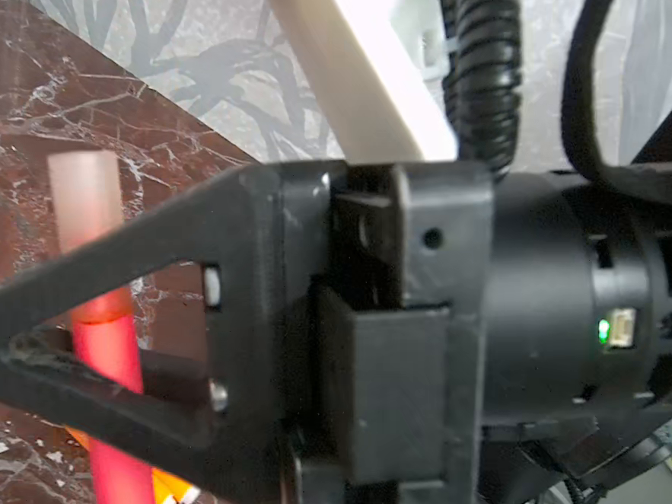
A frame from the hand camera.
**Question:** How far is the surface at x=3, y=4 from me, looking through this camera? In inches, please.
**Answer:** It's 23.9 inches away.

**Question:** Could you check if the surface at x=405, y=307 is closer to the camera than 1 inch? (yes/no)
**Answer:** no

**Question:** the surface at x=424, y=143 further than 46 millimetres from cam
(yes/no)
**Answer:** yes

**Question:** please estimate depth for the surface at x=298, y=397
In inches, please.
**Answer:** 4.1 inches or so.

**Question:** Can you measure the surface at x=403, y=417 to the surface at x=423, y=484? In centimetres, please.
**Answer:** My estimate is 1.2 centimetres.

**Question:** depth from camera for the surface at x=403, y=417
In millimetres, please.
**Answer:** 83 millimetres, roughly.

